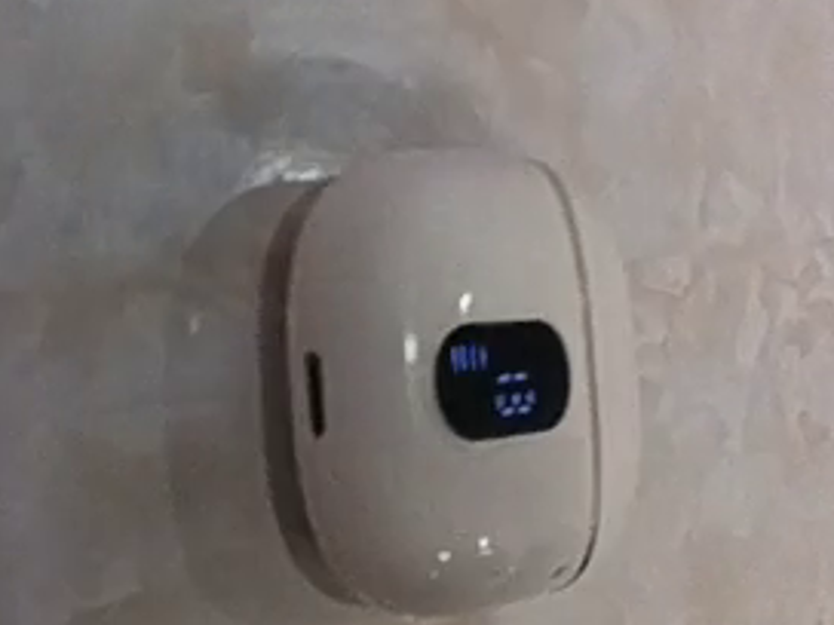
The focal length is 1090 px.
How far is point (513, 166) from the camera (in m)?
0.121
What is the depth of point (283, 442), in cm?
12.4
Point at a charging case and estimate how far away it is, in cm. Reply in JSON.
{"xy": [455, 338], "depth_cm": 11.0}
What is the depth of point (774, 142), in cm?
18.8
